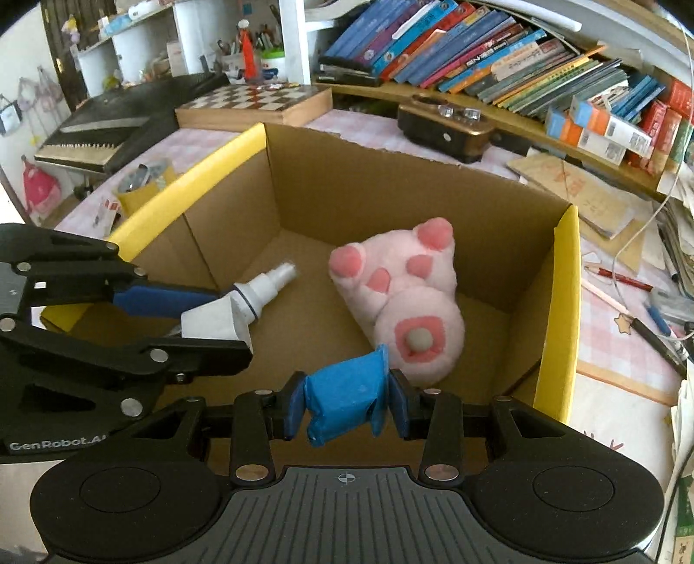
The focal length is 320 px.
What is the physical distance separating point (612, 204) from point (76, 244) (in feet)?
1.89

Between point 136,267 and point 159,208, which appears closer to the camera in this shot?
point 136,267

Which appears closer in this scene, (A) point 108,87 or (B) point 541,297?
(B) point 541,297

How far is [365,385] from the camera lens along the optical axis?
0.403 ft

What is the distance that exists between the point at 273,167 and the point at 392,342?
176mm

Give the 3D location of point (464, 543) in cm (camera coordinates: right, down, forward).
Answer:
(1.7, 3.6, 3.6)

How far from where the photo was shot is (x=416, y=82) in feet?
1.61

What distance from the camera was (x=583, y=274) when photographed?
0.27 m

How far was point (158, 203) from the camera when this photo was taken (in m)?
0.17

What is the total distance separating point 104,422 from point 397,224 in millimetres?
218

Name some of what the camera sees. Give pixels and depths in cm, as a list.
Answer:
- white spray bottle (265, 286): 24.0 cm
- blue packet (348, 394): 12.0 cm

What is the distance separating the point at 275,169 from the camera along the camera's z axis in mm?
253

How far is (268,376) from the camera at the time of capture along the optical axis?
0.22 m

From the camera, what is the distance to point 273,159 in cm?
24.5

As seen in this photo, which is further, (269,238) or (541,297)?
(269,238)

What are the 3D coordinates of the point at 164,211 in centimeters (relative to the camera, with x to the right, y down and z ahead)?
(-11.6, -5.6, 17.6)

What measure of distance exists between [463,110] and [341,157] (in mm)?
283

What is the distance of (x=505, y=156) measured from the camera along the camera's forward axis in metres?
0.41
